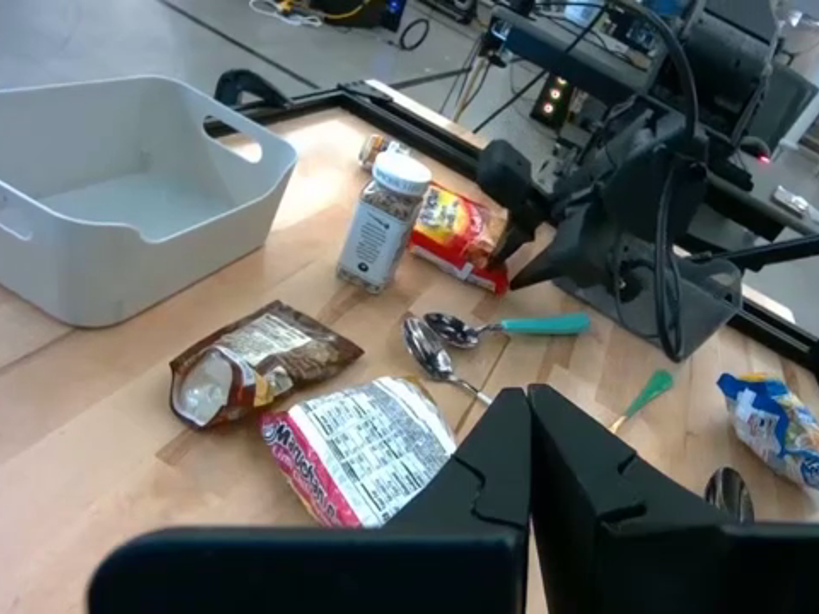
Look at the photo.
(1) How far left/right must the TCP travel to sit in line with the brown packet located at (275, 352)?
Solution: The lateral offset of the brown packet located at (275, 352) from the gripper fingertips is 13.7 centimetres left.
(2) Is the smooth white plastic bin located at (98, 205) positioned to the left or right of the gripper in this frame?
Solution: To grasp the smooth white plastic bin located at (98, 205), the jaws have to slide left.
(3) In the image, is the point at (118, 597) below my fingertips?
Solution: Yes.
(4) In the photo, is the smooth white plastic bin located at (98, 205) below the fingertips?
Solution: No.
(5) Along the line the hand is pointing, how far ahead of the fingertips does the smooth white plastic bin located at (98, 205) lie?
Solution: The axial distance from the jaws to the smooth white plastic bin located at (98, 205) is 31.2 centimetres.
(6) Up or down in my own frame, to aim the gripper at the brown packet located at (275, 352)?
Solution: To aim directly at the brown packet located at (275, 352), the end effector must shift, in its own frame, down.
